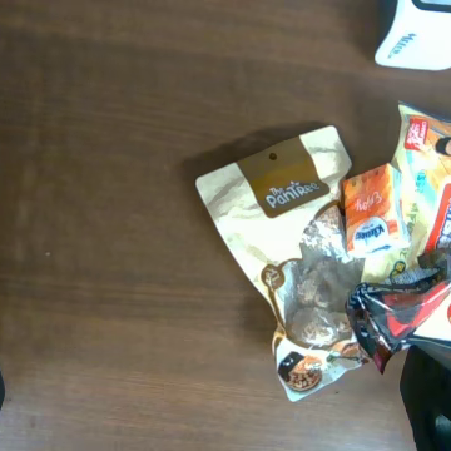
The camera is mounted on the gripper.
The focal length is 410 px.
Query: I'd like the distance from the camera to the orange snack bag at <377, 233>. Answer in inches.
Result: 13.8 in
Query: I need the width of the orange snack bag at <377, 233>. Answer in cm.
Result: 4.7 cm
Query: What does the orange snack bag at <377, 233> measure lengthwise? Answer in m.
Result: 0.073 m
